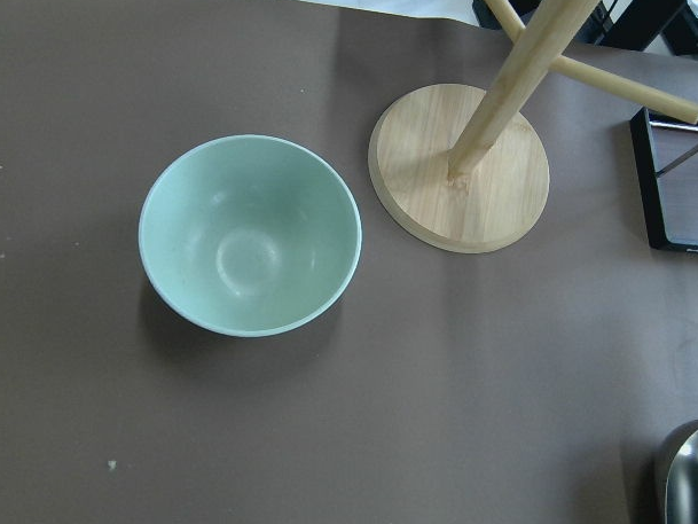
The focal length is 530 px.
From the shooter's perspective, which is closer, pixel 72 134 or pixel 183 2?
pixel 72 134

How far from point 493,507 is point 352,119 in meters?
0.302

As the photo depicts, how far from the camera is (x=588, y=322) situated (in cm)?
40.0

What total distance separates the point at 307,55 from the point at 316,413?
28.9 centimetres

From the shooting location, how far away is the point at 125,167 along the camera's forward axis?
387 mm

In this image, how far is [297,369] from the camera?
0.357m

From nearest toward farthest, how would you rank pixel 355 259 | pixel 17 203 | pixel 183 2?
1. pixel 355 259
2. pixel 17 203
3. pixel 183 2

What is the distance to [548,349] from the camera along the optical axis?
38.8 centimetres

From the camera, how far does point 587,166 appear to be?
0.449 meters

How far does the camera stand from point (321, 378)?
1.171 ft

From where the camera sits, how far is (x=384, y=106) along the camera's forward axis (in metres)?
0.439

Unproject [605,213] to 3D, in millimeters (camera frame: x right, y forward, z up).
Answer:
(213, 436, 40)

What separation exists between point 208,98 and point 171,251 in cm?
14.6

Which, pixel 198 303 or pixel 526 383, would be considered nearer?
pixel 198 303

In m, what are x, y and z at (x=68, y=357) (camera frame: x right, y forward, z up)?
(-0.178, 0.339, -0.060)

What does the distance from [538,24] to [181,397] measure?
30.3 centimetres

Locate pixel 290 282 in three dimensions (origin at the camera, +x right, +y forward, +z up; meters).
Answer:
(-0.040, 0.362, -0.014)

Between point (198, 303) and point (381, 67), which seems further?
point (381, 67)

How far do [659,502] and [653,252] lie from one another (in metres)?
0.195

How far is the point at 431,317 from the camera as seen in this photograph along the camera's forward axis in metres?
0.383

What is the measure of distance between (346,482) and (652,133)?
0.391 m

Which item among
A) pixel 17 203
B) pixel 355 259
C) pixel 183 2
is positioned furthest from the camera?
pixel 183 2

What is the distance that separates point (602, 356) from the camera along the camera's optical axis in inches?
15.44
